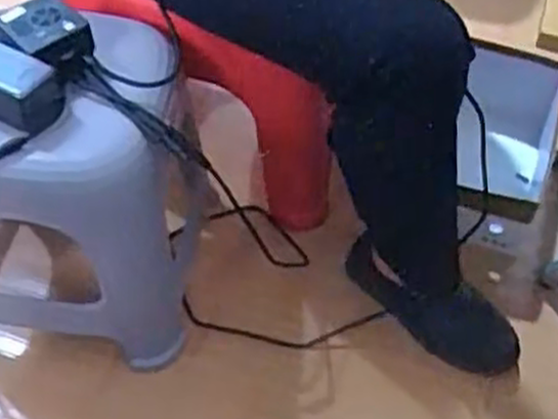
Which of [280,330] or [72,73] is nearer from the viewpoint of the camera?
[72,73]

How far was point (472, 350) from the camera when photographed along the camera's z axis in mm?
1004

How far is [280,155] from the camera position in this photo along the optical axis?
41.46 inches

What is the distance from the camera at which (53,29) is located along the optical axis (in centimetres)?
85.2

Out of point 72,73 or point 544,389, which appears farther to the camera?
point 544,389

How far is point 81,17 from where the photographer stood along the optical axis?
34.35 inches

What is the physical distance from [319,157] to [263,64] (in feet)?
0.544

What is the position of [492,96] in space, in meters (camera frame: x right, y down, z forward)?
(0.310, -0.164, 1.180)

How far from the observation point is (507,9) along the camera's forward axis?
4.800 feet

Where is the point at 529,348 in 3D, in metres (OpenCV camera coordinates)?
(0.305, 0.169, 1.014)

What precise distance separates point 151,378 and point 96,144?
315 millimetres

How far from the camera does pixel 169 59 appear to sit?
2.879 feet

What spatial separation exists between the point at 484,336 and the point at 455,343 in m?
0.036

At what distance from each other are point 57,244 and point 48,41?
13.70 inches

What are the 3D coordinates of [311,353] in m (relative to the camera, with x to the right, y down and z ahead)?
(0.039, 0.173, 0.991)

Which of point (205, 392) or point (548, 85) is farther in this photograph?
point (548, 85)

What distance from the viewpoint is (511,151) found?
46.68 inches

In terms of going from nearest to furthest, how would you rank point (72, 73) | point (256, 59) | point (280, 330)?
1. point (72, 73)
2. point (256, 59)
3. point (280, 330)

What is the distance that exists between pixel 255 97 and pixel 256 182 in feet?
0.964

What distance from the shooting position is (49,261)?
3.653ft

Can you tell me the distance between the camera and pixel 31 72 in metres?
0.796

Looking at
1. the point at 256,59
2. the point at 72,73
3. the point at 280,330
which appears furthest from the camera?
the point at 280,330

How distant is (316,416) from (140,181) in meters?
0.353
